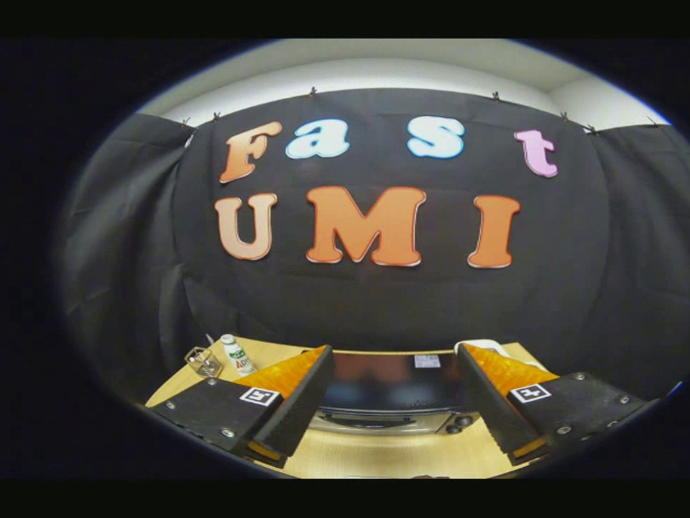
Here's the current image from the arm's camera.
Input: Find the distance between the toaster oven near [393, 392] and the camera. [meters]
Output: 0.358 m from the camera.
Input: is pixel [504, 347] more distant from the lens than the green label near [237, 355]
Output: yes
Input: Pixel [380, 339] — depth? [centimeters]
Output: About 85.0 cm.
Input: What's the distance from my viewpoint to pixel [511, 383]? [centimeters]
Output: It's 7.2 cm away.
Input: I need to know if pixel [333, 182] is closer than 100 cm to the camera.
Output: yes
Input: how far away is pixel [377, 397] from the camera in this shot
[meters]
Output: Its depth is about 0.348 m.
